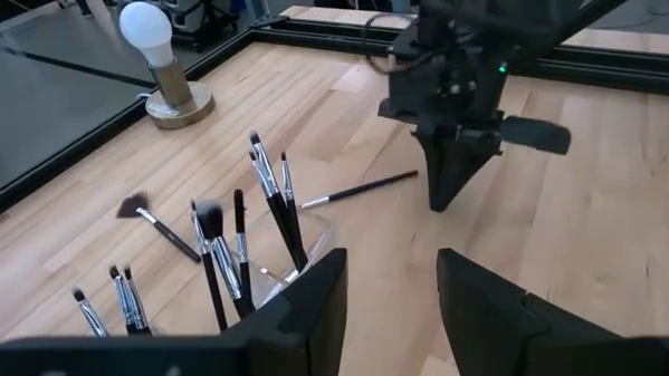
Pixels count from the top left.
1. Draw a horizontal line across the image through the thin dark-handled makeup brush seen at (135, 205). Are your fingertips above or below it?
Below
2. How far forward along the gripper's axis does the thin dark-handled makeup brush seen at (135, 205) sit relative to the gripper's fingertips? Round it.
30 centimetres
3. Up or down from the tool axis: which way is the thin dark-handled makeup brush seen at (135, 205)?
Down
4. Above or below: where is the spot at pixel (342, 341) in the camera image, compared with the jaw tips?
Below
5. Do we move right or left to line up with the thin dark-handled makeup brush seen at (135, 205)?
Left
